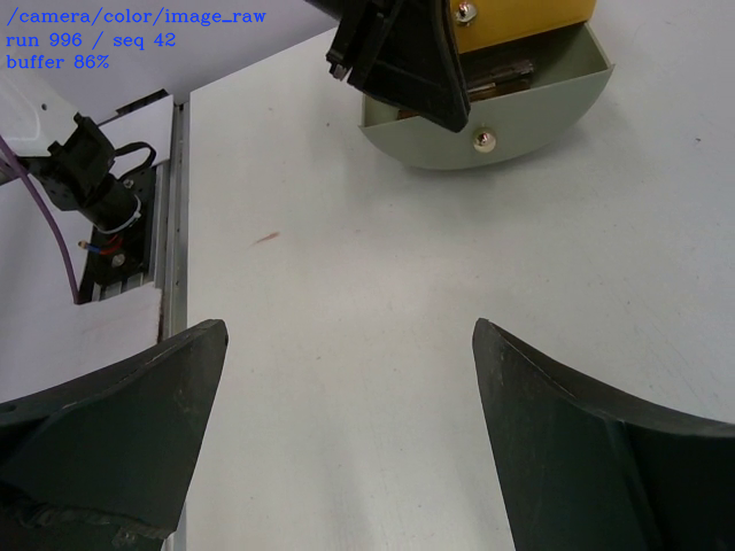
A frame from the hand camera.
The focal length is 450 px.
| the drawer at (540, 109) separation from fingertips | 0.331 m |
